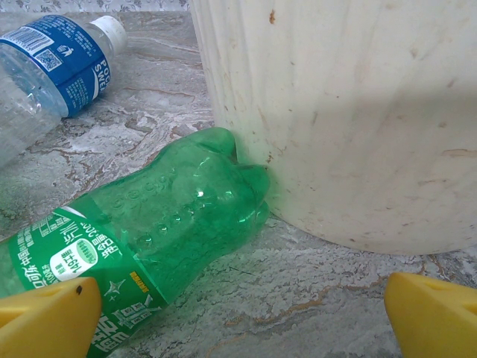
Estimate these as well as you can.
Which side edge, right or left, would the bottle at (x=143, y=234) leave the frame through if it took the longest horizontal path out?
right
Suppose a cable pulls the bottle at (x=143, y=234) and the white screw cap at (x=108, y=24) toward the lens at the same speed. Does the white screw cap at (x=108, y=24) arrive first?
no
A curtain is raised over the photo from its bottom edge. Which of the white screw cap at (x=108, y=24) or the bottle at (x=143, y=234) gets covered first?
the bottle
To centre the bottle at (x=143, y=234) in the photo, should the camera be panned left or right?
left
